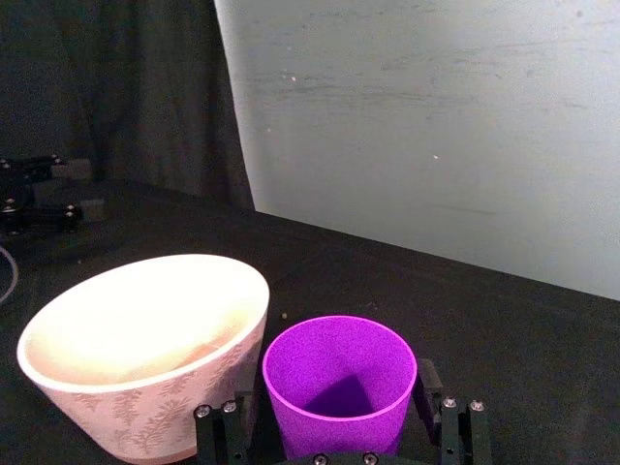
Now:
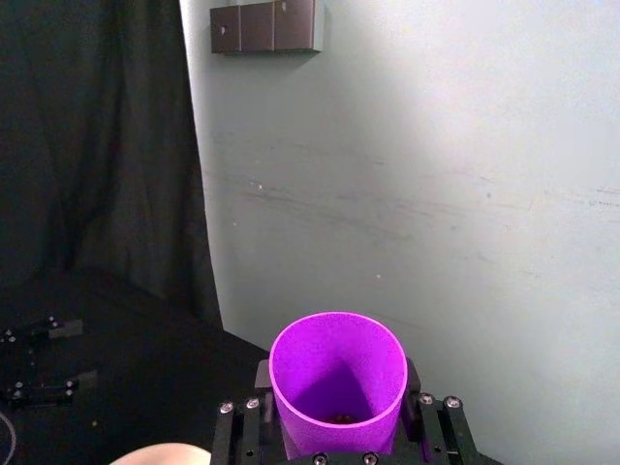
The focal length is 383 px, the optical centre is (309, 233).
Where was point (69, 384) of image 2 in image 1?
[70, 207]
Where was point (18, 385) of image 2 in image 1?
[10, 201]
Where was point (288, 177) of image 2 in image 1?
[323, 59]
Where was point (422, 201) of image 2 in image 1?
[488, 46]
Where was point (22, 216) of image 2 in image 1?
[45, 119]
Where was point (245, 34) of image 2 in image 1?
out of view
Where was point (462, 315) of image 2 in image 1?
[544, 186]
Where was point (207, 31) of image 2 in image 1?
out of view
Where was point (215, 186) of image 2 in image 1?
[245, 91]
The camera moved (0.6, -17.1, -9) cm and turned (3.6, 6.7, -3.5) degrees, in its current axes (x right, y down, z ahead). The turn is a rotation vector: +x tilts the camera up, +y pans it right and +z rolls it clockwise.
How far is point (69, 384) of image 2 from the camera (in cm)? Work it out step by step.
Match in image 1: (70, 207)
Lens distortion: small
Corrected for the turn = (70, 207) rotated by (-3.6, -6.7, 3.5) degrees = (5, 213)
Parallax in y = 213 − 384 = -171 px
Pixels from centre = 213 − 233 = -20 px
Depth = (focal length × move down − pixels from centre × move ahead) / parallax = (383 × (-17.1) − (-20) × (-9)) / (-171) = (-6549.3 − 180) / (-171) = -6729.3 / (-171) = 39.4 cm
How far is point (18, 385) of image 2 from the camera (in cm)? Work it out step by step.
Match in image 1: (10, 201)
Lens distortion: small
Corrected for the turn = (10, 201) rotated by (-3.6, -6.7, 3.5) degrees = (-66, 202)
Parallax in y = 202 − 385 = -183 px
Pixels from centre = 202 − 233 = -31 px
Depth = (focal length × move down − pixels from centre × move ahead) / parallax = (383 × (-17.1) − (-31) × (-9)) / (-183) = (-6549.3 − 279) / (-183) = -6828.3 / (-183) = 37.3 cm
